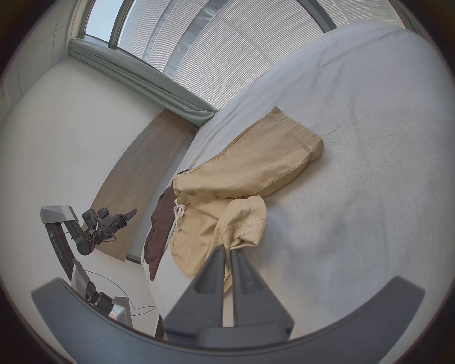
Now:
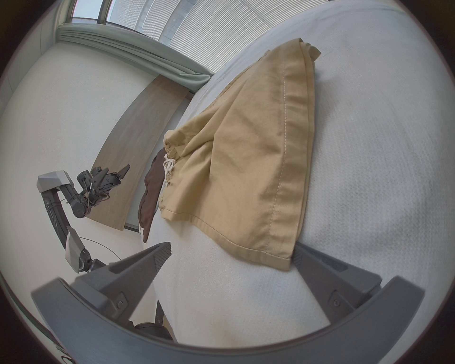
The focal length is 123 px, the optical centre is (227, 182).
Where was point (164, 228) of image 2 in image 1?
[178, 274]
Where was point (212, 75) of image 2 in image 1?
[215, 111]
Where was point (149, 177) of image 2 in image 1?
[156, 216]
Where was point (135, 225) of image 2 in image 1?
[137, 256]
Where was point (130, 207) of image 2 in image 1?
[133, 239]
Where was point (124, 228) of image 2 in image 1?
[126, 259]
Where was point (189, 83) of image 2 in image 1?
[194, 119]
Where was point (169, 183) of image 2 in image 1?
[180, 230]
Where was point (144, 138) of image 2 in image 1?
[149, 171]
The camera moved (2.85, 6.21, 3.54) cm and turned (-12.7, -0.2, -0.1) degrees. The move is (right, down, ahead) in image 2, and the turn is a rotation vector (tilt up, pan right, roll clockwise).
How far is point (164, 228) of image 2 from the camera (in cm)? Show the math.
In image 1: (178, 274)
Lens distortion: too large to triangulate
Depth: about 27.3 cm
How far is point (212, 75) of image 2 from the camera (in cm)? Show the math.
In image 1: (215, 111)
Lens distortion: too large to triangulate
Depth: about 95.6 cm
